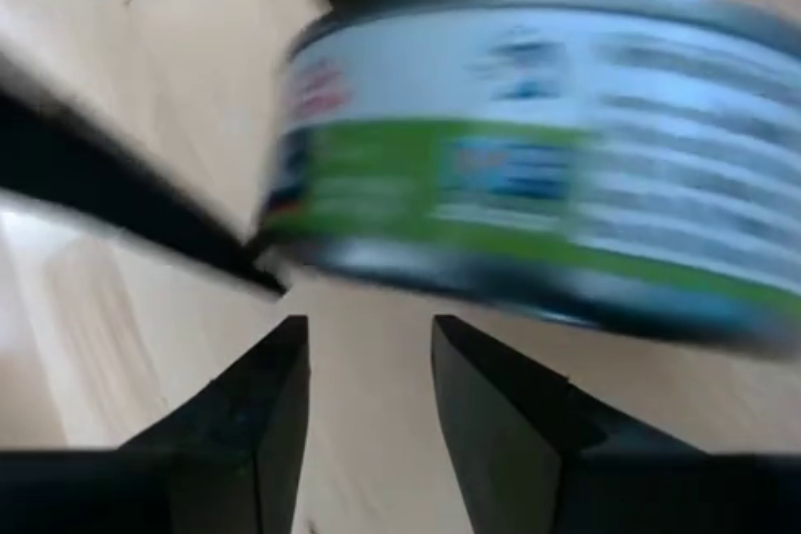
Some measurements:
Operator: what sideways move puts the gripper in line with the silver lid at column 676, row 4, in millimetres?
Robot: right 25
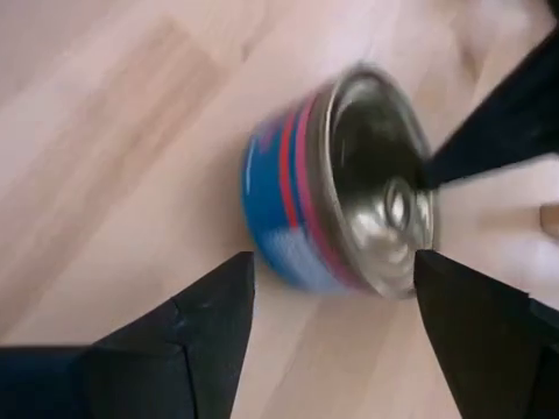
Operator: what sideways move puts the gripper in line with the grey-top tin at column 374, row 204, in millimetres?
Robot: right 21
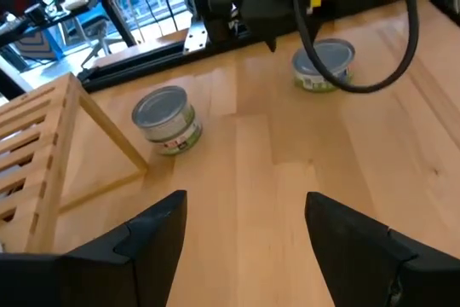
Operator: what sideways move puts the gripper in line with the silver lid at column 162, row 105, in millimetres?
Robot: left 93
